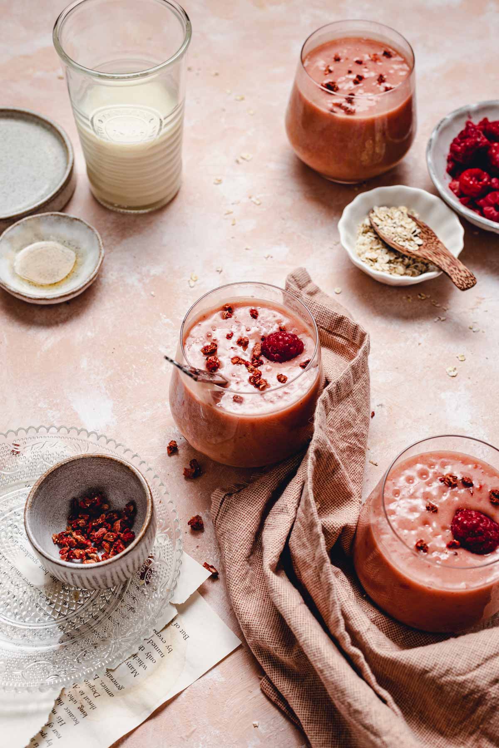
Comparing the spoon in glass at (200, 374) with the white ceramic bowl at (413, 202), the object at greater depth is the white ceramic bowl.
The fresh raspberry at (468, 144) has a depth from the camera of 0.814 m.
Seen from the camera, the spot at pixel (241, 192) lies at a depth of 0.842 m.
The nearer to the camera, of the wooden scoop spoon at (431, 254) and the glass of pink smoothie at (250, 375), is the glass of pink smoothie.
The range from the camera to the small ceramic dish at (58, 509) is 0.652 m.
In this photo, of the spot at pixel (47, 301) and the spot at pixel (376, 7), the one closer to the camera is the spot at pixel (47, 301).
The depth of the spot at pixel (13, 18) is 0.930 m.
